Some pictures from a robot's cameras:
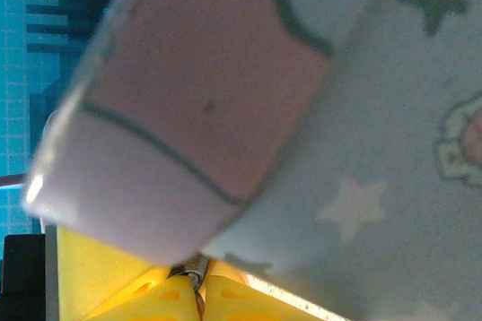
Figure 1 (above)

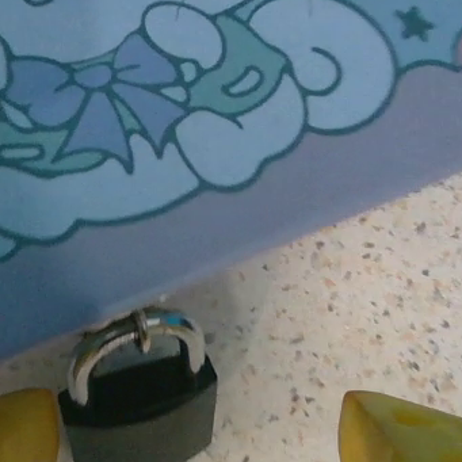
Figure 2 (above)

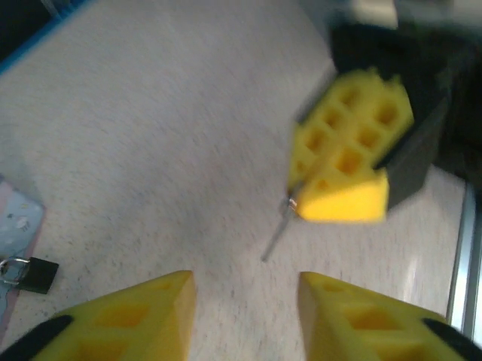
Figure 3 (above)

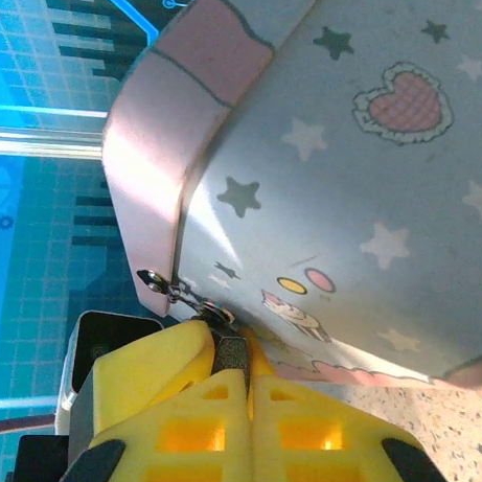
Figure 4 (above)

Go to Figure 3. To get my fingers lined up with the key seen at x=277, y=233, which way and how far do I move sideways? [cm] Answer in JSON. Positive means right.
{"right_cm": 3.8}
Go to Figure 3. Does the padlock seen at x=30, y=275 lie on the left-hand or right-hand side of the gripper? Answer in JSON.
{"estimate": "left"}
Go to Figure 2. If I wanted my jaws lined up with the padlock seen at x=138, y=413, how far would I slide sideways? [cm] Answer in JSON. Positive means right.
{"right_cm": -1.2}
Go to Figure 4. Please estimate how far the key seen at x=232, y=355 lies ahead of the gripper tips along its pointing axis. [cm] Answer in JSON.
{"estimate_cm": 1.7}
